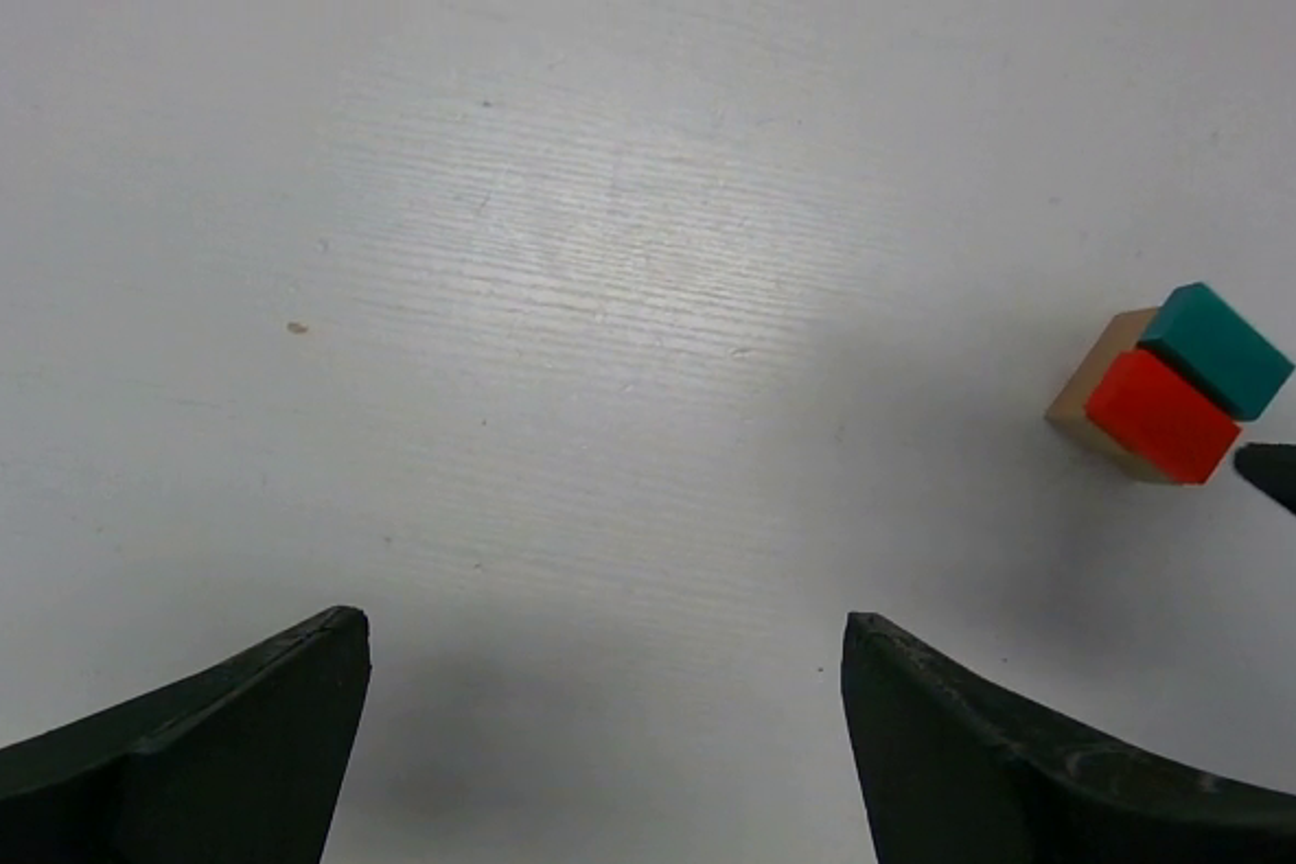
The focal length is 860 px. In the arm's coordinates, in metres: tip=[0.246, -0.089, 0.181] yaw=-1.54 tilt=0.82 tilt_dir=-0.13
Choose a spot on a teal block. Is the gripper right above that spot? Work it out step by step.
Teal block: at (1200, 337)
Spot straight below the gripper: (542, 543)
Offset right in the picture ≈ 0.228 m
Offset up in the picture ≈ 0.075 m
Picture right, in the arm's axes = (cos(yaw), sin(yaw)) = (cos(-1.54), sin(-1.54)) = (0.031, -1.000)
Picture up, in the arm's axes = (-sin(yaw), cos(yaw)) = (1.000, 0.031)
Move = offset right · picture right + offset up · picture up = 0.228 · (0.031, -1.000) + 0.075 · (1.000, 0.031) = (0.082, -0.226) m
Goal = tip + move = (0.246, -0.089) + (0.082, -0.226) = (0.328, -0.315) m
Distance to move = √(0.082² + (-0.226)²) = 0.240 m
Lined up (within 0.02 m)? 0.240 ≥ 0.02, so no
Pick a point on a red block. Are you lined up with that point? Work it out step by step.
Red block: at (1146, 405)
Spot straight below the gripper: (542, 543)
Offset right in the picture ≈ 0.211 m
Offset up in the picture ≈ 0.051 m
Picture right, in the arm's axes = (cos(yaw), sin(yaw)) = (cos(-1.54), sin(-1.54)) = (0.031, -1.000)
Picture up, in the arm's axes = (-sin(yaw), cos(yaw)) = (1.000, 0.031)
Move = offset right · picture right + offset up · picture up = 0.211 · (0.031, -1.000) + 0.051 · (1.000, 0.031) = (0.058, -0.209) m
Goal = tip + move = (0.246, -0.089) + (0.058, -0.209) = (0.304, -0.298) m
Distance to move = √(0.058² + (-0.209)²) = 0.217 m
Lined up (within 0.02 m)? 0.217 ≥ 0.02, so no
